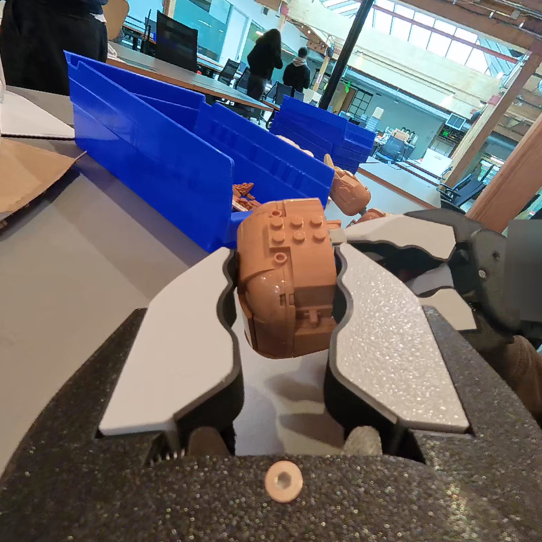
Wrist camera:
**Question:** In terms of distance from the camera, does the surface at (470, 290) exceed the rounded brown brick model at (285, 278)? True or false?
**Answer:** true

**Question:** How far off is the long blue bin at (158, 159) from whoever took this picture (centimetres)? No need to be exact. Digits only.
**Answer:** 32

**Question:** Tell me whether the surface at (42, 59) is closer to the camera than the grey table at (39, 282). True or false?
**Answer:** false

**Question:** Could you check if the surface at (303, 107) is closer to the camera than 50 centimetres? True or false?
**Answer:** false

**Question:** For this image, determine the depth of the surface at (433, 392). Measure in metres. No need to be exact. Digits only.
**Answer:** 0.07

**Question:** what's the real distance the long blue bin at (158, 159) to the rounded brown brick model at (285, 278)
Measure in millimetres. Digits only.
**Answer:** 268

